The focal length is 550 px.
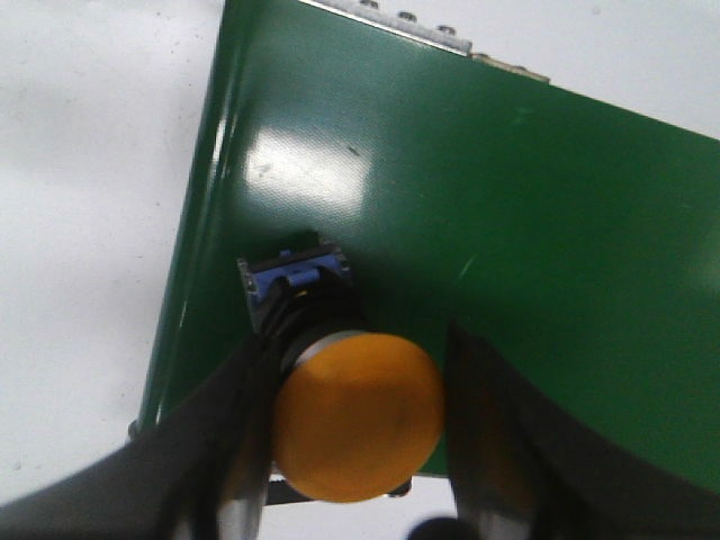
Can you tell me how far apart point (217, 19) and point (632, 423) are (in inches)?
9.44

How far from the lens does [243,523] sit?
0.093m

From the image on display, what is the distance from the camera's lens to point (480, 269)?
202 mm

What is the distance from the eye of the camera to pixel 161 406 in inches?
7.18

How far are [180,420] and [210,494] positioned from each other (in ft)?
0.046

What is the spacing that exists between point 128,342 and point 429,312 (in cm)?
13.6

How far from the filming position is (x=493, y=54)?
0.259 metres

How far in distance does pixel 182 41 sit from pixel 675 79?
241 millimetres

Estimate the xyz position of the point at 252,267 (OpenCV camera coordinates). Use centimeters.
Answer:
(-3.1, 0.6, 15.9)

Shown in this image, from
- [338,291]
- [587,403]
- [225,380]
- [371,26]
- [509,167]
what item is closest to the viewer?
[225,380]

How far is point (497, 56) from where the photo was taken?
25.9cm

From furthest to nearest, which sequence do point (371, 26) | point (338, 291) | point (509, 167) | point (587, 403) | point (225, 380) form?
point (587, 403) > point (509, 167) > point (371, 26) > point (338, 291) > point (225, 380)

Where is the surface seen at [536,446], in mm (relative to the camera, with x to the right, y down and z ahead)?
(24, 28, 77)

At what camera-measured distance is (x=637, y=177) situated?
21.0 centimetres

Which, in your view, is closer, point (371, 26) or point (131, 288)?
point (371, 26)

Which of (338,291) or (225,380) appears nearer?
(225,380)

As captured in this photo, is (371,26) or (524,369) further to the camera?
(524,369)

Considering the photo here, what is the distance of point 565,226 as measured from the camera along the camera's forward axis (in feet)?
0.678

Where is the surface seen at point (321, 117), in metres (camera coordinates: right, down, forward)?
(-0.013, -0.041, 0.179)

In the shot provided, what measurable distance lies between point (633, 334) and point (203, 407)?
190 millimetres

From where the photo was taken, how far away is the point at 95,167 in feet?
0.751

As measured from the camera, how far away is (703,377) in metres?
0.235

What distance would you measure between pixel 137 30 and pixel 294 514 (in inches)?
9.23
